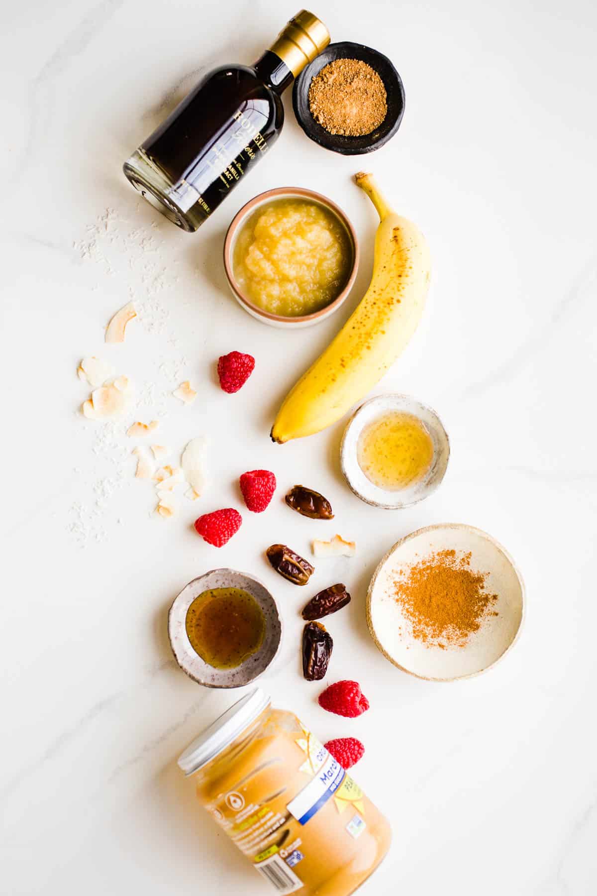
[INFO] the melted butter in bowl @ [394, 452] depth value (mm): 610
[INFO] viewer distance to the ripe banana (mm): 590
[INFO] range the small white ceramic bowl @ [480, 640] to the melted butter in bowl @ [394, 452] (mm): 133
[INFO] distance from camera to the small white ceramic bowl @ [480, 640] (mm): 607
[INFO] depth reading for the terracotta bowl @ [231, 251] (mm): 589
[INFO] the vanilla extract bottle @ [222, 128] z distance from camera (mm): 557
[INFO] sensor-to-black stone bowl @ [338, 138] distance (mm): 599
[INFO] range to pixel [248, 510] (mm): 616
